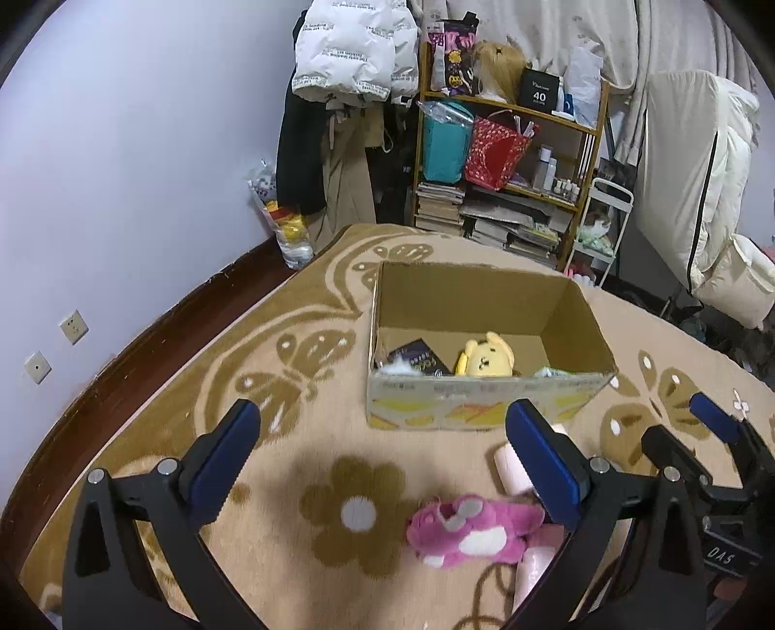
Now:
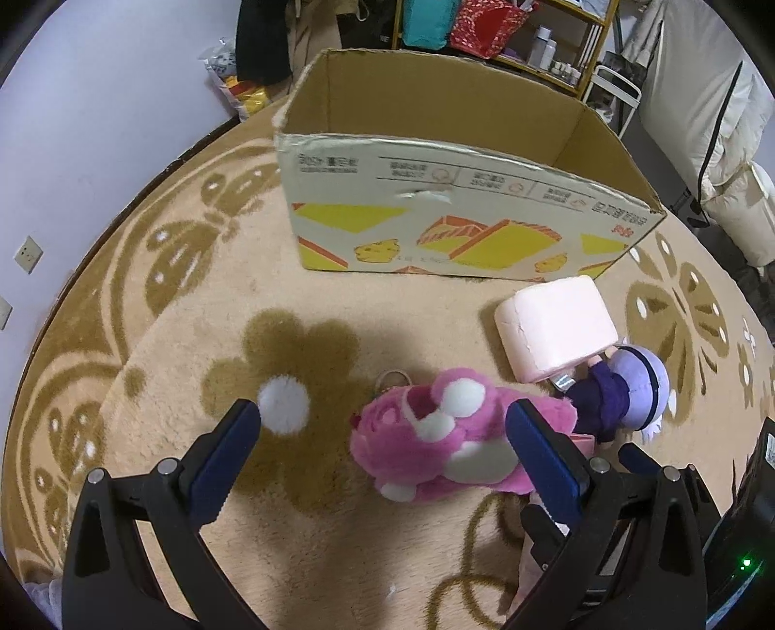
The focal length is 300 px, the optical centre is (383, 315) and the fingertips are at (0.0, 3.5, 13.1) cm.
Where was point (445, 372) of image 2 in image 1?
[461, 495]
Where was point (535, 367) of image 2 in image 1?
[519, 487]
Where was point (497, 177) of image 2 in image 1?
[493, 386]
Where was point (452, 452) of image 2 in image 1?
[465, 537]
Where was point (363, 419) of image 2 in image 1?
[414, 521]
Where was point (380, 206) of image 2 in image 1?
[425, 402]
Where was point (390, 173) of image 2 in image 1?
[433, 390]
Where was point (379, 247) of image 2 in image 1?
[420, 418]
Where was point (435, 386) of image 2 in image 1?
[455, 503]
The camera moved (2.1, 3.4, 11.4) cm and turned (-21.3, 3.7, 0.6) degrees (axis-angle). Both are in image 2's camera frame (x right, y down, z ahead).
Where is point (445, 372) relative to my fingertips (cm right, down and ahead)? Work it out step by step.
Match in image 1: (461, 495)
Lens distortion: too large to triangulate
Depth by eye ~ 12.4 cm
Right of the camera = (x - centre x) * depth / focal length = (445 - 383) * 12.4 / 300 = 2.6 cm
Down from the camera = (y - centre y) * depth / focal length = (372 - 315) * 12.4 / 300 = 2.4 cm
From the fingertips = (right, down, depth) - fingertips = (2.6, 2.4, 12.4) - (0.0, 3.5, 13.1) = (2.6, -1.1, -0.7) cm
Between the fingers? maybe
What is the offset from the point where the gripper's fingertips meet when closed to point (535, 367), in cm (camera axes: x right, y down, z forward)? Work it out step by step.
Match in image 1: (519, 487)
Lens distortion: too large to triangulate
Depth by eye ~ 14.4 cm
Right of the camera ~ 8.1 cm
Down from the camera ~ 2.7 cm
From the fingertips = (right, down, depth) - fingertips = (8.1, 2.7, 14.4) - (0.0, 3.5, 13.1) = (8.1, -0.8, 1.3) cm
Between the fingers? no
